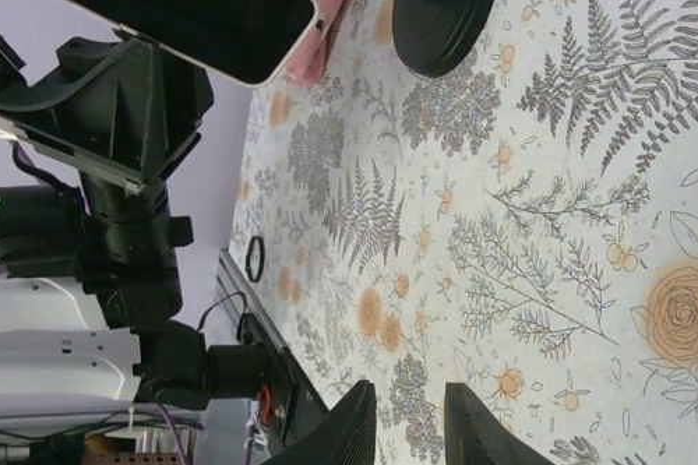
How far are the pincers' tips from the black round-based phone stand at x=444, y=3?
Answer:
13.5 in
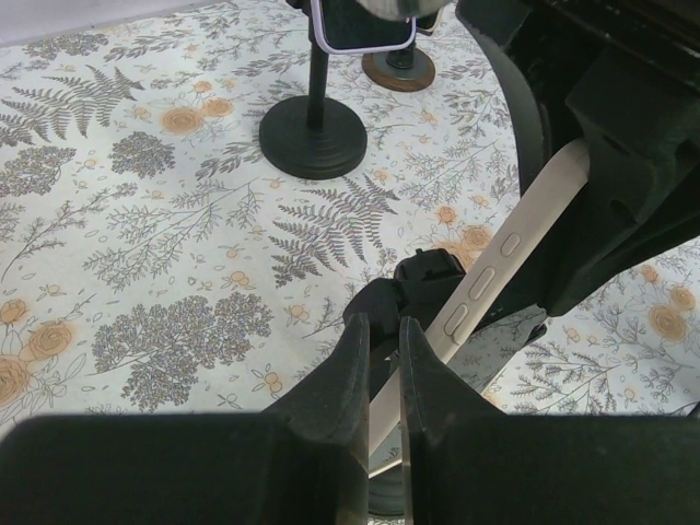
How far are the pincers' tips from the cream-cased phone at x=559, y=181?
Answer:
2.6 in
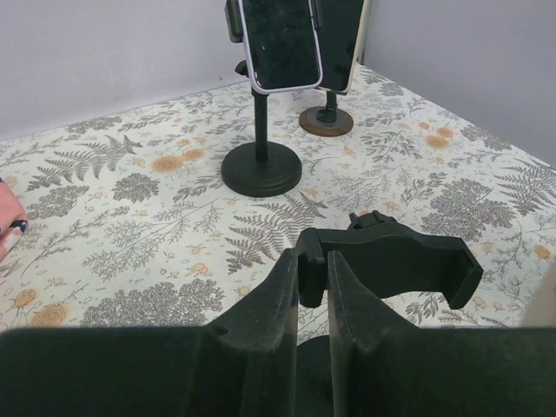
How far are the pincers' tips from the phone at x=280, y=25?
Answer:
11.7 in
